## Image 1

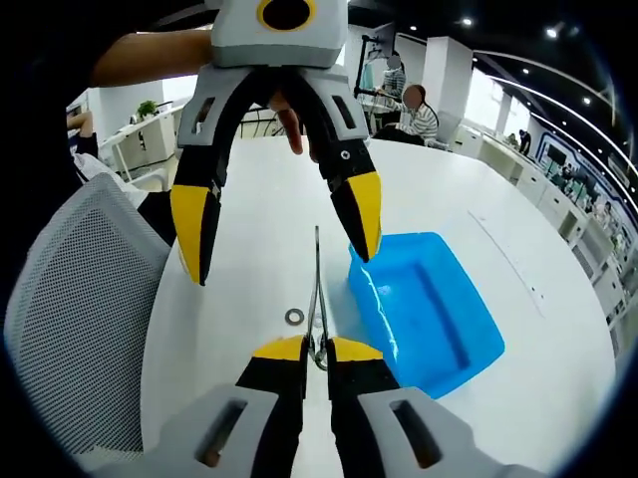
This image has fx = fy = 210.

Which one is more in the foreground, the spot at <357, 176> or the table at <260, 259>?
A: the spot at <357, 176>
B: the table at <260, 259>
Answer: A
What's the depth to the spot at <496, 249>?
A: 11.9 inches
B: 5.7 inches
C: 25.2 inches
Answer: A
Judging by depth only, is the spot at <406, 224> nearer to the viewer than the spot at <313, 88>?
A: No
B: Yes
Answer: A
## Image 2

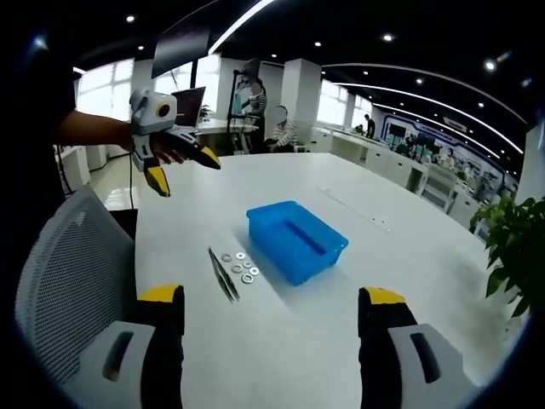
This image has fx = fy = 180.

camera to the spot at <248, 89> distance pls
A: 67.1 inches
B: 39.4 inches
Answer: A
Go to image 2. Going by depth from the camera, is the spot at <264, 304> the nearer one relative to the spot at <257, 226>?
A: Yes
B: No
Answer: A
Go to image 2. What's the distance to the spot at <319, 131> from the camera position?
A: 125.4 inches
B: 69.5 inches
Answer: A
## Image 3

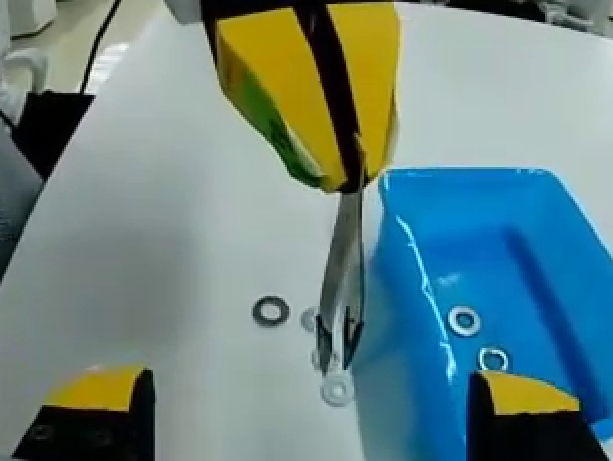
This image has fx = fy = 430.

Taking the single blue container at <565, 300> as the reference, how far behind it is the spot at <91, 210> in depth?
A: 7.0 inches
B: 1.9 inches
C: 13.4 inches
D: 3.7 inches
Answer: B
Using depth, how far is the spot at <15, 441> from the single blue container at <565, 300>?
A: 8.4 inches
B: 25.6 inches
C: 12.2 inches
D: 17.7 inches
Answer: C
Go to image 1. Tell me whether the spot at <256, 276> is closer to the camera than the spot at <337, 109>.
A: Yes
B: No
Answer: B
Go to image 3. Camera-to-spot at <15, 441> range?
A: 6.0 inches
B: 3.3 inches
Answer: A
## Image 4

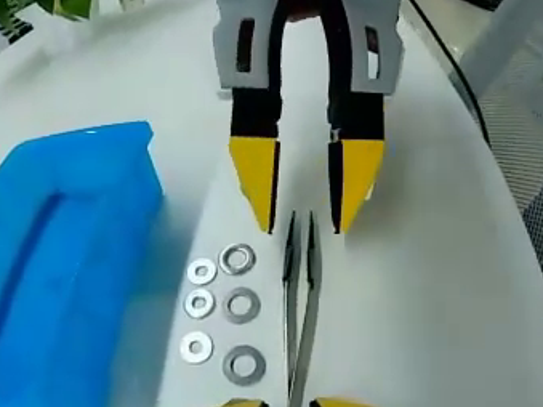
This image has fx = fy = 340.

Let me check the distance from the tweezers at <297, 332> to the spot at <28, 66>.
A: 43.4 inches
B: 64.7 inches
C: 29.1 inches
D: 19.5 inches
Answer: C
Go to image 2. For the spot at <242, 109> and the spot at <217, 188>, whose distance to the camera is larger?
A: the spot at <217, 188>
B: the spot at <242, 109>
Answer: B
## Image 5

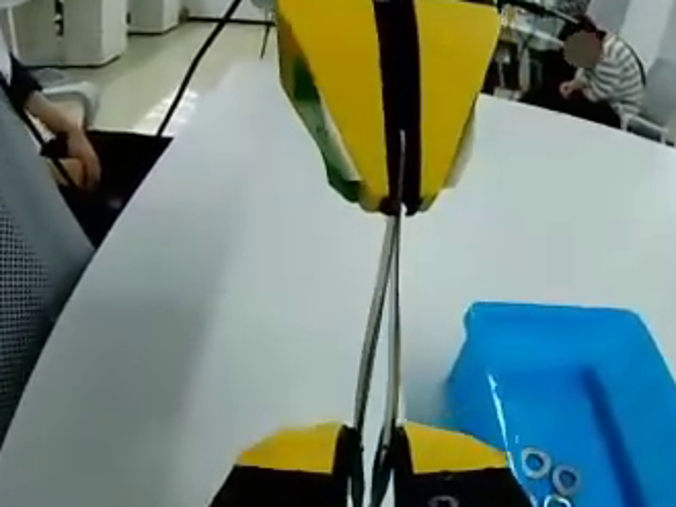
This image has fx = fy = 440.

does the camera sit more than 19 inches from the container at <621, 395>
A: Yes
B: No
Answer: B
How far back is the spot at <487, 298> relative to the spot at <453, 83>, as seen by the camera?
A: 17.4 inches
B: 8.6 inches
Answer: B
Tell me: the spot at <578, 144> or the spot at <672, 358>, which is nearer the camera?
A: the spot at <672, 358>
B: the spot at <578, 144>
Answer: A
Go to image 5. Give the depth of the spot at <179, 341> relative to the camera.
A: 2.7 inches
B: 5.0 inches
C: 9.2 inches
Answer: C
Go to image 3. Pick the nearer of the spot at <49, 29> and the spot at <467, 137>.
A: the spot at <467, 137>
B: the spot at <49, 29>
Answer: A
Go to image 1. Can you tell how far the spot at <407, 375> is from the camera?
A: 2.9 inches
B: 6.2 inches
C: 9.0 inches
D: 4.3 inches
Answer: B
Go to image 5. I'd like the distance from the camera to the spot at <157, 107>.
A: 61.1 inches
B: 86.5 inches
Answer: B
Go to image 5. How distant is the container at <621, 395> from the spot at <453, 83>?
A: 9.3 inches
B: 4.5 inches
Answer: A
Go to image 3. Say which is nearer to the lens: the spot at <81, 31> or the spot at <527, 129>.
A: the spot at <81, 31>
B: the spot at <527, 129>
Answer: B
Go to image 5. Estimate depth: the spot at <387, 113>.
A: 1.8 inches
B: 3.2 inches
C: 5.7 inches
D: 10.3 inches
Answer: B
